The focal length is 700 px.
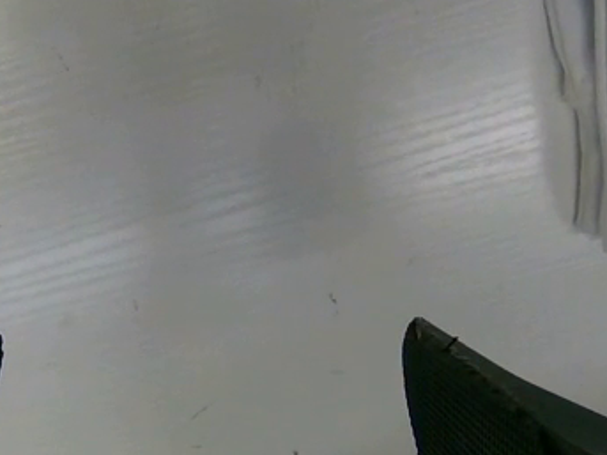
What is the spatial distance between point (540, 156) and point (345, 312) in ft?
0.337

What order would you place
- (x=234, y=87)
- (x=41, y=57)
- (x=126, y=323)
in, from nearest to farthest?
(x=41, y=57) < (x=234, y=87) < (x=126, y=323)

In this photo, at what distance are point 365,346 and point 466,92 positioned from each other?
11.7cm

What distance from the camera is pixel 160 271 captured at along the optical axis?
275mm

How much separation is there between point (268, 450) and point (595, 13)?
231 millimetres

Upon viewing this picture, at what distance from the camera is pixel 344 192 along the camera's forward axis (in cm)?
28.2

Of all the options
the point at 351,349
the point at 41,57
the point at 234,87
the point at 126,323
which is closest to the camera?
the point at 41,57

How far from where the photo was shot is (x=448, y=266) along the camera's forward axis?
31.0 cm

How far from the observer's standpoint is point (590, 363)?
0.358 metres

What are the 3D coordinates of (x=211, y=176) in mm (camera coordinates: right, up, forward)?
(-35, 19, 264)

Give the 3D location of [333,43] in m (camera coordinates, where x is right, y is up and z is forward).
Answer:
(0.010, 0.066, 0.255)

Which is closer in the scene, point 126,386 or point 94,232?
point 94,232

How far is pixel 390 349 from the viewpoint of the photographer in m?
0.322

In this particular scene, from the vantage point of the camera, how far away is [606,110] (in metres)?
0.291

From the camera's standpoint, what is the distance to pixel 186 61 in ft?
0.799

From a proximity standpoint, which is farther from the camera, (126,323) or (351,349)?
(351,349)

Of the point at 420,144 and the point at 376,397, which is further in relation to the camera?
the point at 376,397

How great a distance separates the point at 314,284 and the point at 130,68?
117 millimetres

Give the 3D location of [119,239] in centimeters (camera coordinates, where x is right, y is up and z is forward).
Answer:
(-7.2, -0.5, 26.4)

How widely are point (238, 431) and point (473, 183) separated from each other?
5.98 inches

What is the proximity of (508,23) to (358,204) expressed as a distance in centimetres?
8.7

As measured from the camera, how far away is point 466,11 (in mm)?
264

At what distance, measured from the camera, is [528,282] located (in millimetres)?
325
